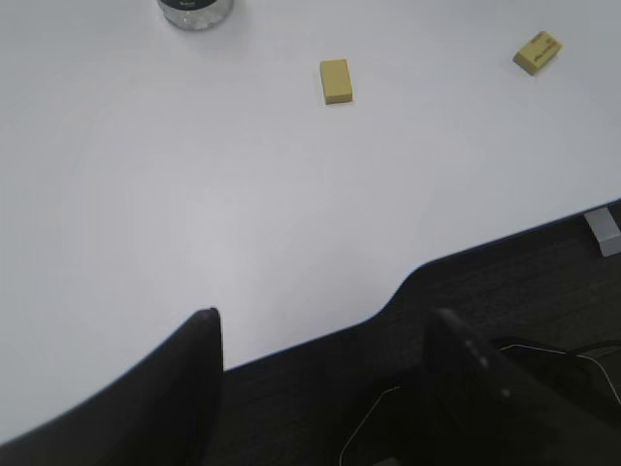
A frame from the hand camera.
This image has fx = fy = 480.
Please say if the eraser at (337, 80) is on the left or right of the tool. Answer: Right.
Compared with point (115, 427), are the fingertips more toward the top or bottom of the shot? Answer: Top.
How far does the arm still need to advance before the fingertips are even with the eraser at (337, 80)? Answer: Approx. 28.4 centimeters.
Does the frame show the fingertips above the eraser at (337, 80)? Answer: No.
